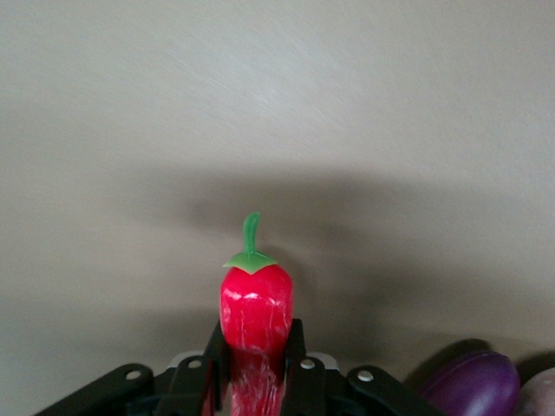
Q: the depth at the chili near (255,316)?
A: 130 millimetres
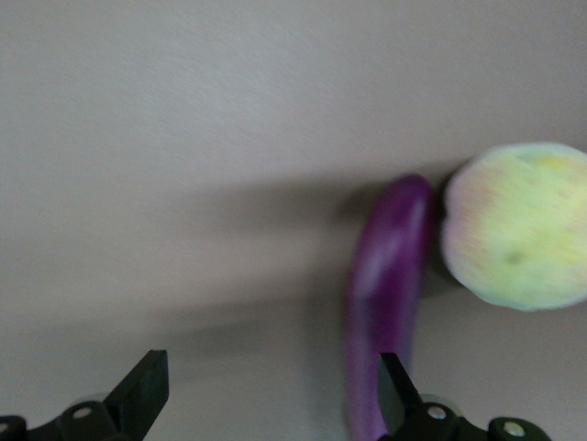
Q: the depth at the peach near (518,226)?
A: 152 millimetres
